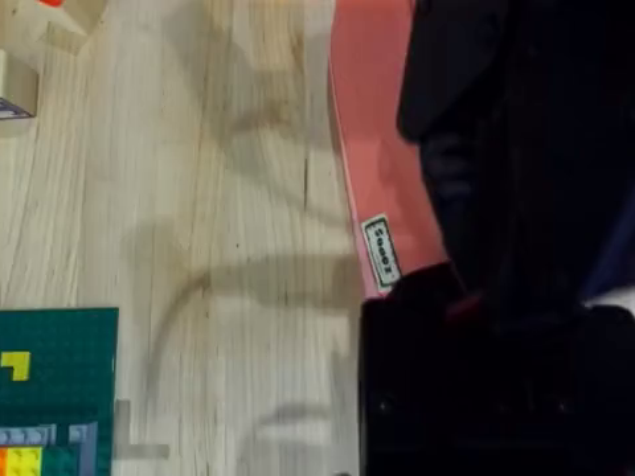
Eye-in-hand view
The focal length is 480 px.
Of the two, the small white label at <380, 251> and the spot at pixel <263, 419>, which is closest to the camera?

the small white label at <380, 251>

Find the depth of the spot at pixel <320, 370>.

about 27.2 cm

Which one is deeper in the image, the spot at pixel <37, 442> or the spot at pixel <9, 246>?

the spot at pixel <9, 246>

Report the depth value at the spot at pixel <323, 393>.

about 27.0 cm

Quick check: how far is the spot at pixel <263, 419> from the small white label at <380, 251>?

about 13.4 cm

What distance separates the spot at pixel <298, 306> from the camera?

about 28.0 cm

